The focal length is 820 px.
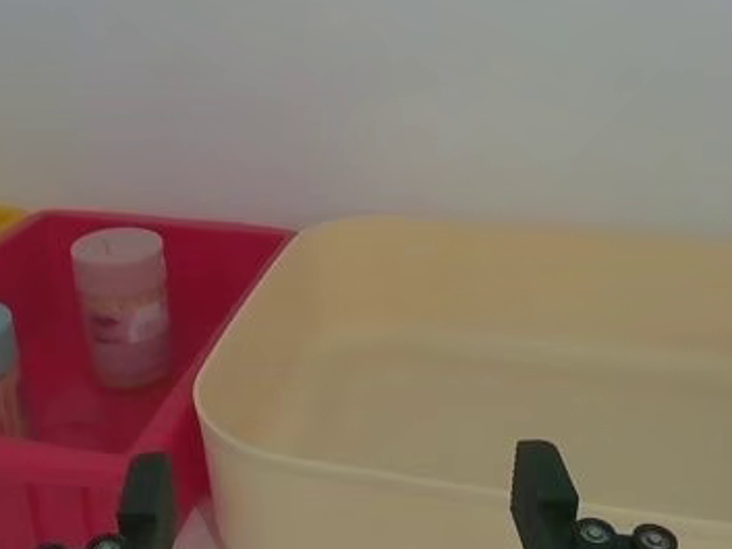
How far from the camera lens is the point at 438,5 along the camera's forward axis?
445mm

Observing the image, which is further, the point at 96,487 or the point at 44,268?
the point at 44,268

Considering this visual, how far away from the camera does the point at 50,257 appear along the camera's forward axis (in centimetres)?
49.8

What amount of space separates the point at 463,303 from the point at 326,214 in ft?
0.338

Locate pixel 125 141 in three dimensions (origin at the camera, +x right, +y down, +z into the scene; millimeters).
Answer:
(-157, -87, 523)

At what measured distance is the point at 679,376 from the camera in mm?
462

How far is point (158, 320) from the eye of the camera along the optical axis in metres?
0.431

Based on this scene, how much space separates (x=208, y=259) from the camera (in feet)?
1.601

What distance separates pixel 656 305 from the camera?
0.459 meters

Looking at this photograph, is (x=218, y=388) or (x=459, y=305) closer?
(x=218, y=388)

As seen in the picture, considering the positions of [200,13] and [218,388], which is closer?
[218,388]

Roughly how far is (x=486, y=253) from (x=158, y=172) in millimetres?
218

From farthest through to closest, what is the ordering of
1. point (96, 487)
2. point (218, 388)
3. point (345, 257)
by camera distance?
point (345, 257) > point (218, 388) > point (96, 487)

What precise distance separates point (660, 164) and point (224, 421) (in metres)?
0.276

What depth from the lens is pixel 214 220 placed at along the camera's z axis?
1.750 ft

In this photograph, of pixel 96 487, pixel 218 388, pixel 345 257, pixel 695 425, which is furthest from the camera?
pixel 345 257

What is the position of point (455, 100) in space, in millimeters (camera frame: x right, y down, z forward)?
(49, -98, 466)

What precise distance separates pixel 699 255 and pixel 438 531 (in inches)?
9.51

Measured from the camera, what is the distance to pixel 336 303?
0.488 meters

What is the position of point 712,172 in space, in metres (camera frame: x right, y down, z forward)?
(0.187, -0.055, 0.460)

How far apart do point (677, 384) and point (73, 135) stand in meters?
0.398

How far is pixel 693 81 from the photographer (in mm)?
438

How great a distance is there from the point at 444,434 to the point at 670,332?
0.142 m
